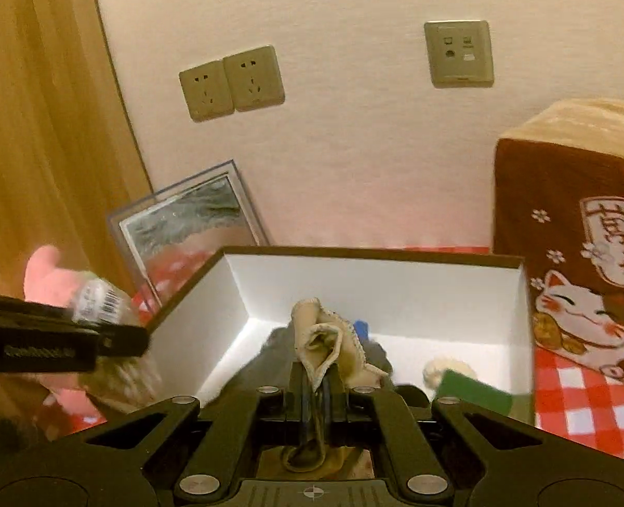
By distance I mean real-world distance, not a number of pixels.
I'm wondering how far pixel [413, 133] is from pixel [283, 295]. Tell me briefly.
That's roughly 283 mm.
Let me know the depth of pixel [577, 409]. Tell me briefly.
Maybe 286 mm.
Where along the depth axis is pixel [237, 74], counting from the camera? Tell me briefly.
532 mm from the camera.
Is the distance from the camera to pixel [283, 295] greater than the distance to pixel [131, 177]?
No.
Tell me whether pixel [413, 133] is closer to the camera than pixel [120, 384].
No.
